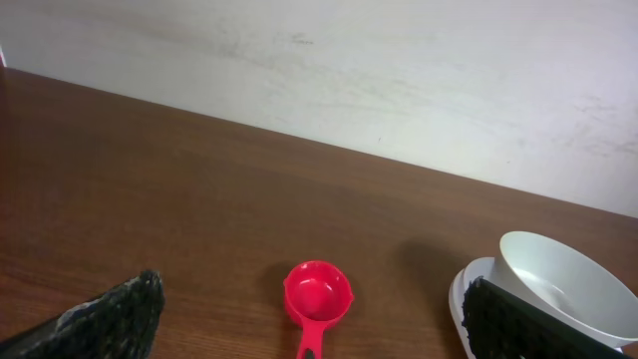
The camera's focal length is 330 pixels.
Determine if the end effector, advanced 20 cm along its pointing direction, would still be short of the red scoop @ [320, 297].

nope

